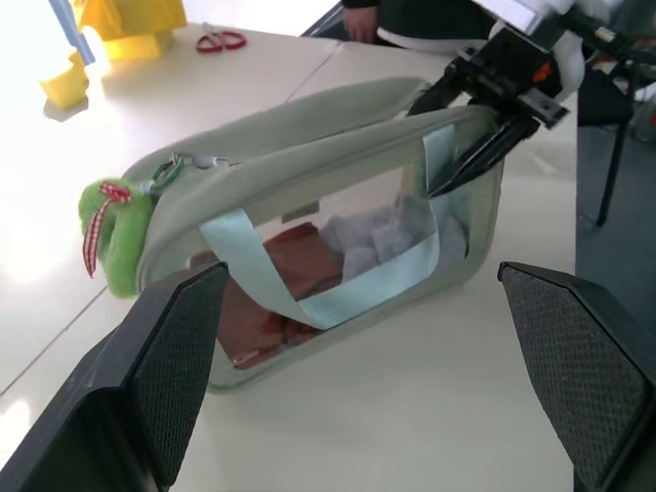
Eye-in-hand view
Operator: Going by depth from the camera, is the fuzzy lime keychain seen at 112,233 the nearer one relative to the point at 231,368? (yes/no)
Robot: Yes.
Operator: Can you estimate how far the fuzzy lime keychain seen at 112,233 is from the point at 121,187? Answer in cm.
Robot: 2.5
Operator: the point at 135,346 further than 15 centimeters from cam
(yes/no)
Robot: No.
